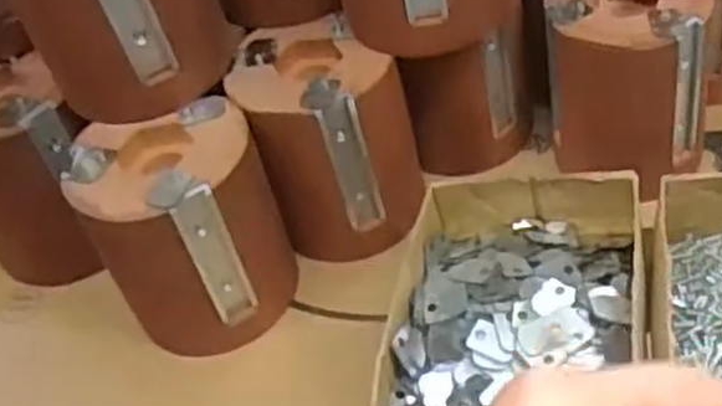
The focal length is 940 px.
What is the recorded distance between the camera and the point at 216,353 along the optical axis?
46.1 centimetres

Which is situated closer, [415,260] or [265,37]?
[415,260]

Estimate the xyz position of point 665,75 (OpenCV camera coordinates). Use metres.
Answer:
(0.138, -0.058, 0.414)

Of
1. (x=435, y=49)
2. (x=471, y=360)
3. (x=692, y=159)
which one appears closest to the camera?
(x=471, y=360)

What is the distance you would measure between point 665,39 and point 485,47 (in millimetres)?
89

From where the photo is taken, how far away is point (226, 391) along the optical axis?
44.8 centimetres

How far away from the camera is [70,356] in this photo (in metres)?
0.485

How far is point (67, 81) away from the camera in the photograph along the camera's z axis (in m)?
0.431

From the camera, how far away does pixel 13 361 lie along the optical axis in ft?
1.610

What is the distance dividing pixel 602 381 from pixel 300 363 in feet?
0.831

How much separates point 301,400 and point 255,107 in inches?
5.16

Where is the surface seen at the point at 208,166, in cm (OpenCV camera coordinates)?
(-6.2, -1.5, 40.3)

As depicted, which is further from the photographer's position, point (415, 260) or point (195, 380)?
point (195, 380)

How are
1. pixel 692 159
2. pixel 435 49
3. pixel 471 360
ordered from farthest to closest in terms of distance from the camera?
pixel 692 159 > pixel 435 49 > pixel 471 360

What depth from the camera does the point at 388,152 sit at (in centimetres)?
45.6

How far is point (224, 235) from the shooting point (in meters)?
0.419

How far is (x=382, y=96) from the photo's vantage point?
0.430m

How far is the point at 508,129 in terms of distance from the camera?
0.500m

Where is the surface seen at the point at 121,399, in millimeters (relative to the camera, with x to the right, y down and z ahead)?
(-108, 89, 461)

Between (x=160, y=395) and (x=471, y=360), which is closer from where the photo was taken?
(x=471, y=360)

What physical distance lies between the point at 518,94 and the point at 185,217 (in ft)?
0.623

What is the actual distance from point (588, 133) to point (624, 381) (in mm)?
262

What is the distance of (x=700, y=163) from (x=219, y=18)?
0.254 meters
